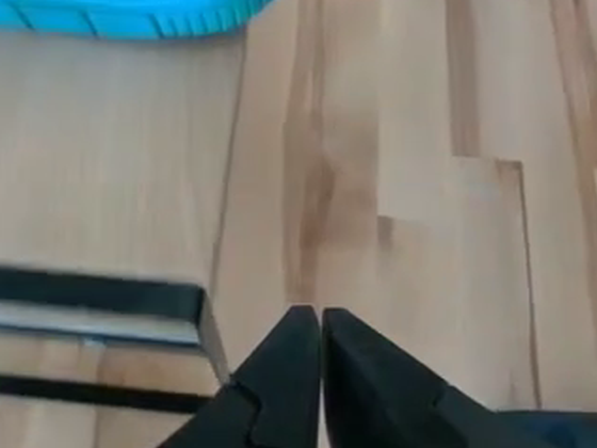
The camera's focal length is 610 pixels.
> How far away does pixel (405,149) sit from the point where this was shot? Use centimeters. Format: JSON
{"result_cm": 38}
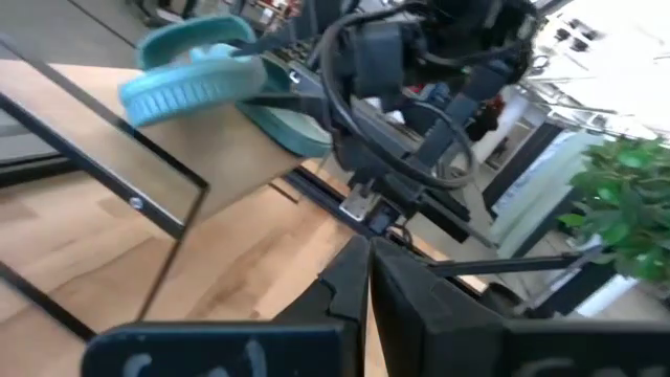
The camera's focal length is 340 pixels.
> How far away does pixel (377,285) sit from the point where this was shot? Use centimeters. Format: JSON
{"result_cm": 9}
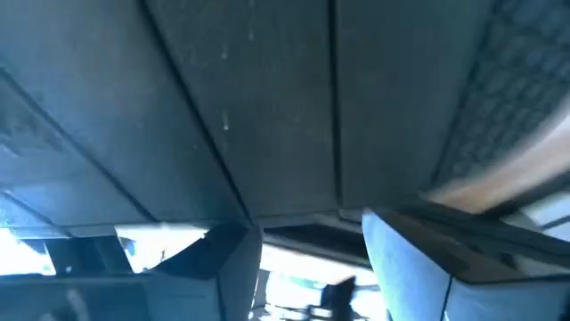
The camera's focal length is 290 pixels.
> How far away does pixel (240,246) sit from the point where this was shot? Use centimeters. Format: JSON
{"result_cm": 7}
